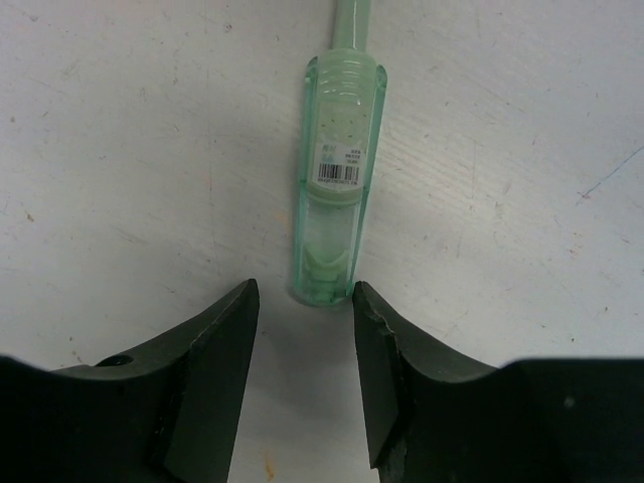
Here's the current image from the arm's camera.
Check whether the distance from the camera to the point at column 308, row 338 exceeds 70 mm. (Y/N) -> Y
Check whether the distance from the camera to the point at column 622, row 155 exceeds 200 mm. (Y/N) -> N
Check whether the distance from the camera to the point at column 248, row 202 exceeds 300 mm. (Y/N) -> N
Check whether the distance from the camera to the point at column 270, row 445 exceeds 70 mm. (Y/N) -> Y
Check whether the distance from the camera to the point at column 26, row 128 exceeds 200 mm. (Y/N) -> N
